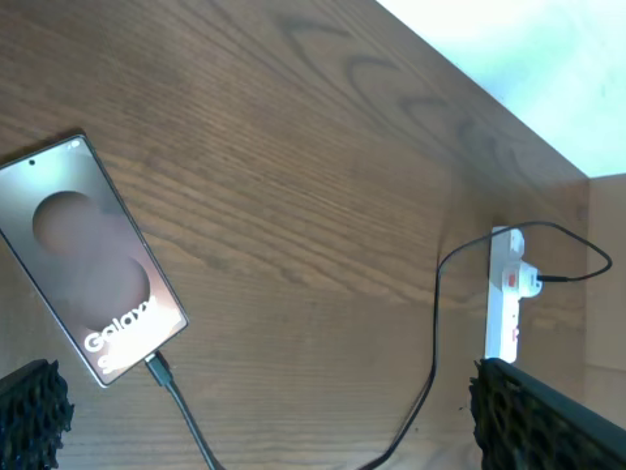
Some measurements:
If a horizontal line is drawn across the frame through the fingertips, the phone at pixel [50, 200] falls above it.
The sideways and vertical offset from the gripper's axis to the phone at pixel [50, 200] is 14 centimeters to the left and 3 centimeters down.
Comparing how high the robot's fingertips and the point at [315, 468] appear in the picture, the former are higher.
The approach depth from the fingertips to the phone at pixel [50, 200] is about 19 centimeters.
